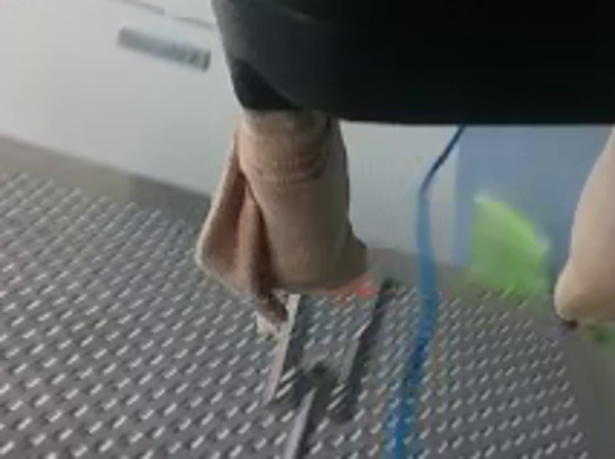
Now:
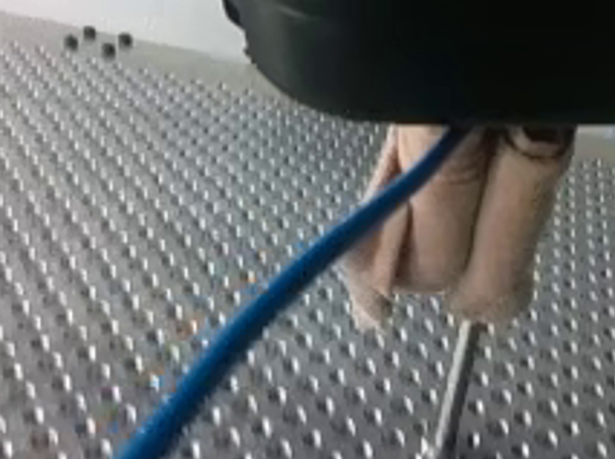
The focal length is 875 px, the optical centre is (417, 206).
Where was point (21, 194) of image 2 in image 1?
out of view
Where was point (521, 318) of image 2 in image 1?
[336, 458]
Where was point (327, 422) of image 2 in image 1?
out of view
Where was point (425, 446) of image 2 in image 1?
out of view
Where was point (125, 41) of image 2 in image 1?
out of view
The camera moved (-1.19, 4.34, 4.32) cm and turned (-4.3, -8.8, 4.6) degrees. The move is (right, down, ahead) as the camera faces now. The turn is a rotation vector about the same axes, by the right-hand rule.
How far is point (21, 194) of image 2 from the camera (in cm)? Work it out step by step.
Same point in image 1: out of view, so can't triangulate
Depth by eye ~ 46.8 cm
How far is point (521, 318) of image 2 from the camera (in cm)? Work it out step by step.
Same point in image 1: (336, 458)
Lens distortion: small
With the camera's turn undone = (336, 458) rotated by (4.3, 8.8, -4.6) degrees = (488, 388)
Parallax in y = 388 - 318 = 70 px
Pixels from centre = 388 - 206 = 182 px
Depth = (focal length * move down - pixels from centre * move ahead) / parallax = (875 * 4.34 - 182 * 4.32) / 70 = (3797.5 - 786.24) / 70 = 3011.26 / 70 = 43.0 cm
